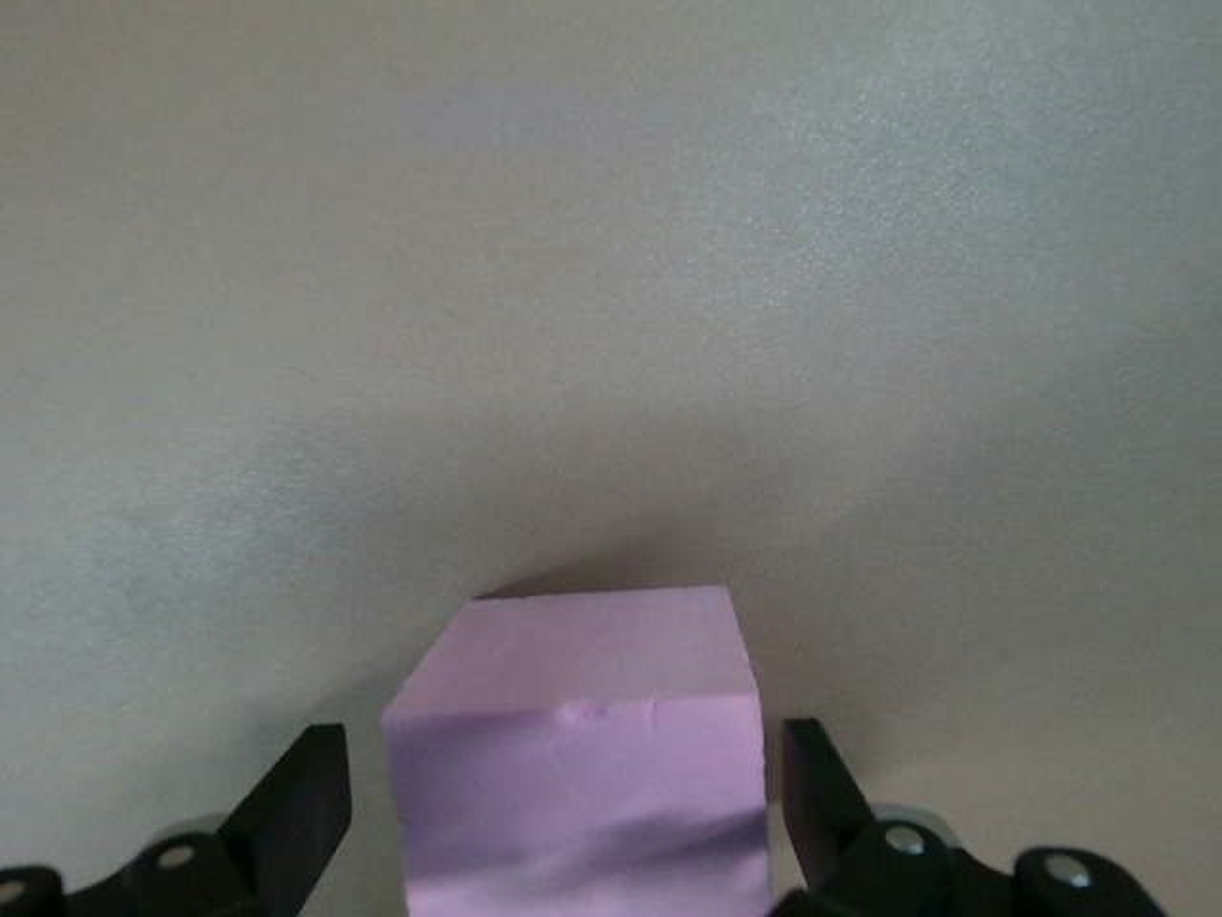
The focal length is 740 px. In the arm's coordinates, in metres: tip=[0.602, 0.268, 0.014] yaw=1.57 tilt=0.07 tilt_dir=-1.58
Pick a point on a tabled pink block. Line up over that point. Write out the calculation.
Tabled pink block: pixel (583, 765)
Spot straight below the gripper: (566, 730)
Gap right in the image ≈ 0.009 m
Gap up in the image ≈ 0.018 m (measured in the arm's xy plane; from this camera angle, the point appears below the landing spot)
Image right, in the arm's axes = (cos(yaw), sin(yaw)) = (cos(1.57), sin(1.57)) = (0.001, 1.000)
Image up, in the arm's axes = (-sin(yaw), cos(yaw)) = (-1.000, 0.001)
Move = gap right × image right + gap up × image up = 0.009 × (0.001, 1.000) + 0.018 × (-1.000, 0.001) = (-0.018, 0.009) m
New position = tip + move = (0.602, 0.268) + (-0.018, 0.009) = (0.584, 0.277) m
Distance to move = √((-0.018)² + 0.009²) = 0.02012 m
Lined up before the move (within 0.02 m)? 0.02012 ≥ 0.02, so no
